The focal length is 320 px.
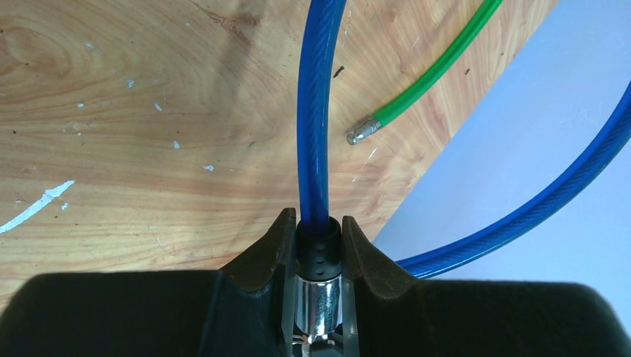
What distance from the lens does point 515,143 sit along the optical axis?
1.919 ft

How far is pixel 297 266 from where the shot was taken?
0.14 m

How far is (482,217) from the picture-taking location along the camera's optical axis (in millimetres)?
604

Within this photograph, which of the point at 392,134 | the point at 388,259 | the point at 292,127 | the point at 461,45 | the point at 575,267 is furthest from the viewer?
the point at 575,267

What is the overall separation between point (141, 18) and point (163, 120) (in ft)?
0.13

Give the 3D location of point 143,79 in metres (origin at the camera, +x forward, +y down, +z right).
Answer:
(0.110, -0.035, -0.061)

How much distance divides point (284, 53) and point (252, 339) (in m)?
0.13

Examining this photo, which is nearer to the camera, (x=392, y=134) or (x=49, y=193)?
(x=49, y=193)

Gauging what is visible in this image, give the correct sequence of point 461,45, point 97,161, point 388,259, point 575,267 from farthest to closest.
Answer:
point 575,267, point 461,45, point 97,161, point 388,259

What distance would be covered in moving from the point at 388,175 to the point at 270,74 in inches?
11.16

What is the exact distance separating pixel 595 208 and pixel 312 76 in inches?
24.57

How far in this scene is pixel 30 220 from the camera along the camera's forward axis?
0.11 m

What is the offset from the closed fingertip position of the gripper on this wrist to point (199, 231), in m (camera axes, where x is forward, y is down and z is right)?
(0.040, 0.011, -0.071)

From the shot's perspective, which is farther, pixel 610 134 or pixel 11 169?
pixel 610 134

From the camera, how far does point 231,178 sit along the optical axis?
179 mm

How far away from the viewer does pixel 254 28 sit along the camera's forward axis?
129 millimetres

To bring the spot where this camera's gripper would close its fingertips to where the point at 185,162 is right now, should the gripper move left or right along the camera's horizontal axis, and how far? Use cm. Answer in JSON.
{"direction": "left", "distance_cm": 6.2}

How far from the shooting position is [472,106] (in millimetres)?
524

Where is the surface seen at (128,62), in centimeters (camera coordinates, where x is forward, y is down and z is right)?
(10.2, -3.9, -6.2)

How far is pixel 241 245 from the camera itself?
0.24m

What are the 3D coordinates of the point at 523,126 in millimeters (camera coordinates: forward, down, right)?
(580, -101, 368)

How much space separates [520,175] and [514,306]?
645 mm

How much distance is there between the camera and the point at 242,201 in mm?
201

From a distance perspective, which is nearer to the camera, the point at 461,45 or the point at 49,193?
the point at 49,193

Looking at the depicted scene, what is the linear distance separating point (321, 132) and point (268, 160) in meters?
0.08

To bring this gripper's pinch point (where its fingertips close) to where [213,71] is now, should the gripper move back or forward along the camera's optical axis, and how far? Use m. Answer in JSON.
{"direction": "back", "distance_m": 0.021}

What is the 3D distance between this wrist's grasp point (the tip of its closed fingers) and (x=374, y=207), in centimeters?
31.9
